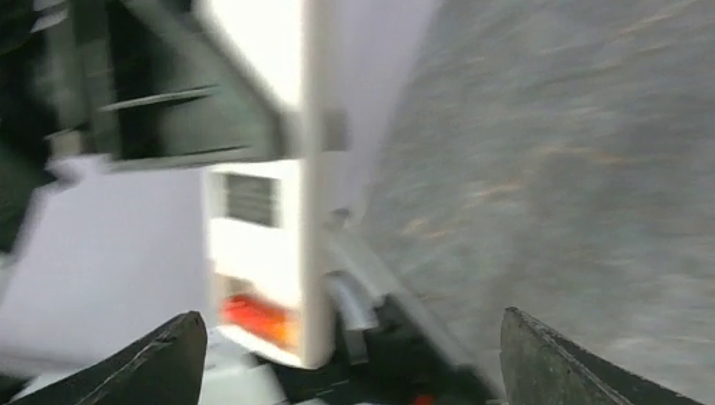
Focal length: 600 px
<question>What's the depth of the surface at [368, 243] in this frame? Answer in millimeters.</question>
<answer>Roughly 680 mm.</answer>
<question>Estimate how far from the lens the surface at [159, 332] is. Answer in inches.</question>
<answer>4.9 in, roughly.</answer>
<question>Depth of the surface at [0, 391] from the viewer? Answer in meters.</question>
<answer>Roughly 0.437 m.</answer>
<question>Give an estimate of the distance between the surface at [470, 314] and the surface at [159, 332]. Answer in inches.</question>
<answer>Somewhere around 15.2 in.</answer>
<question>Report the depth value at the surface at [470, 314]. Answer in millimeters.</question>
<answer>483 mm from the camera.</answer>
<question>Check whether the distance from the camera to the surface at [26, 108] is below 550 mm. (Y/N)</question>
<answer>Y</answer>
